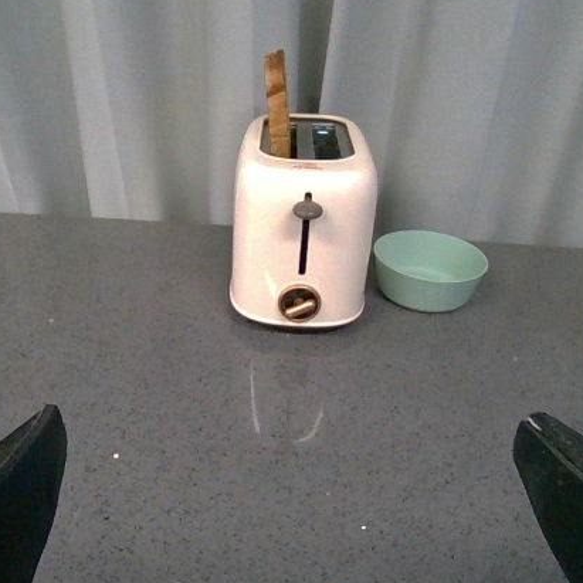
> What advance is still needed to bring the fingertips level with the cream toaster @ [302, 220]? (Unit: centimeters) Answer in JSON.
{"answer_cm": 37.3}
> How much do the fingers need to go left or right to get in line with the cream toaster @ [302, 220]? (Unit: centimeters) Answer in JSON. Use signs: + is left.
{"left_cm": -4.9}
